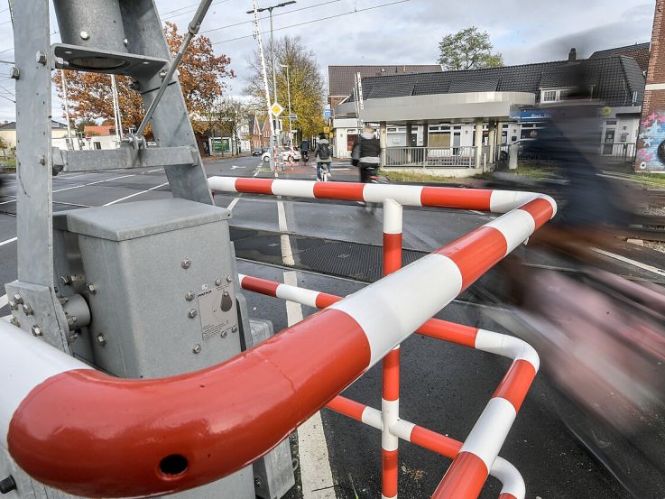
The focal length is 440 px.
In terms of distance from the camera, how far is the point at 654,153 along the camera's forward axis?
21.3m

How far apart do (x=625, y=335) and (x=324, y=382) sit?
3032 millimetres

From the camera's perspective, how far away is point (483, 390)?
328 cm

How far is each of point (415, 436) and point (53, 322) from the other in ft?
4.31

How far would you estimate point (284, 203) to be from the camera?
8.55 meters

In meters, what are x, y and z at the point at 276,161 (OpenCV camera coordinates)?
(-3.32, -5.26, 26.84)

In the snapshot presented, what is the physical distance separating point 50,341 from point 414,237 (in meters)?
7.23

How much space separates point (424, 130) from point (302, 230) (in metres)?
22.8

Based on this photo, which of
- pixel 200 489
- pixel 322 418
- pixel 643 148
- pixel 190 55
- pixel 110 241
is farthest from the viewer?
pixel 190 55

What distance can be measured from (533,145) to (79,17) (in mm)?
3724

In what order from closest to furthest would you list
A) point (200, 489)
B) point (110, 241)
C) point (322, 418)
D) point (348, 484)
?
point (110, 241)
point (200, 489)
point (348, 484)
point (322, 418)

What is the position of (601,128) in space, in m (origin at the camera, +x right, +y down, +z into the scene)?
(2.25, -1.01, 3.62)

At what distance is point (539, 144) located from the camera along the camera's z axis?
3865mm

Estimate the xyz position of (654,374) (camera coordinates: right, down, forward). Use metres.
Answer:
(2.41, 0.94, 3.22)

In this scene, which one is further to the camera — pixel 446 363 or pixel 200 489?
pixel 446 363

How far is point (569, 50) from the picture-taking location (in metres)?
4.06

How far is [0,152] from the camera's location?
79.3 m

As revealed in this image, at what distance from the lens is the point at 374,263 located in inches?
248

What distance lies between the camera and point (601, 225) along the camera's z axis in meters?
3.18

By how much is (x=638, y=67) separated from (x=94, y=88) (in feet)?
172

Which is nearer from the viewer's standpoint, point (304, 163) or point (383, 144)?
point (383, 144)

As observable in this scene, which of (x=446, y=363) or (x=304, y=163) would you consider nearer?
(x=446, y=363)

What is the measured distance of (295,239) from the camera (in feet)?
26.0
